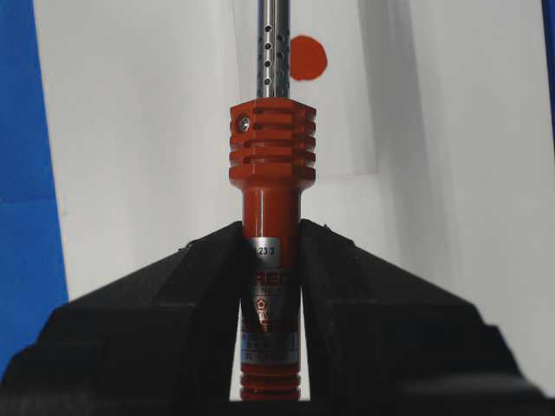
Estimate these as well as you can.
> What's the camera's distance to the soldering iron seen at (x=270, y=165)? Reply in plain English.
Roughly 14.9 cm.
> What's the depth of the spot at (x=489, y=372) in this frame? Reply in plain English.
Approximately 7.0 cm.
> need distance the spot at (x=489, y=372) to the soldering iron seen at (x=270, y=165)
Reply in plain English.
About 8.9 cm apart.
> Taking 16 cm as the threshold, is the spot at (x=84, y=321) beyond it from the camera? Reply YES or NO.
NO
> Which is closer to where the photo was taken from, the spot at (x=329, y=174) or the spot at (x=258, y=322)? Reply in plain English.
The spot at (x=258, y=322), it seems.
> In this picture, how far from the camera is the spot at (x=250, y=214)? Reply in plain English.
Close to 15.3 cm.
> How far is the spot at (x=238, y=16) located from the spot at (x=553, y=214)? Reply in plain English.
Looks like 16.9 cm.
